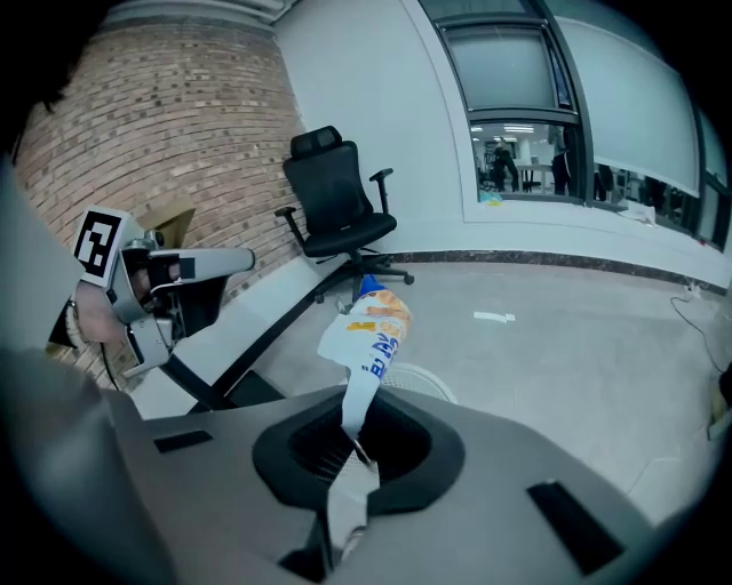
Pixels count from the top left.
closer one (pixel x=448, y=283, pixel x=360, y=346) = pixel x=360, y=346
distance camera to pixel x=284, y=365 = 82 centimetres
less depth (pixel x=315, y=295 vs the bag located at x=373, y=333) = the bag located at x=373, y=333
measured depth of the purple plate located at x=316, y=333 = not in frame
